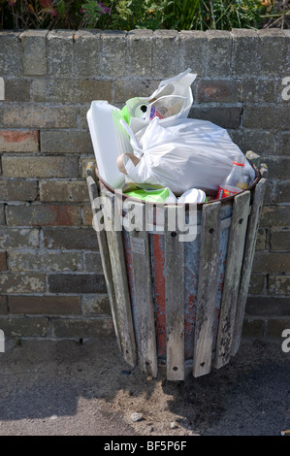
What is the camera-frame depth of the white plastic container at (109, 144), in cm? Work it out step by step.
Edge pixels: (101, 100), (121, 188)
True size across the view ≈ 40.2 cm
Size in pixels = √((121 − 101)² + (188 − 100)²) = 90 px
Focal length ≈ 550 px
Distance = focal length × true size / size in pixels = 550 × 40.2 / 90 = 245.7 cm
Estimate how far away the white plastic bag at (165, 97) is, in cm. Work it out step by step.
Edge pixels: (125, 106), (196, 74)
True size across the view ≈ 36.0 cm
Size in pixels = √((196 − 125)² + (106 − 74)²) = 78 px
Distance = focal length × true size / size in pixels = 550 × 36.0 / 78 = 253.8 cm
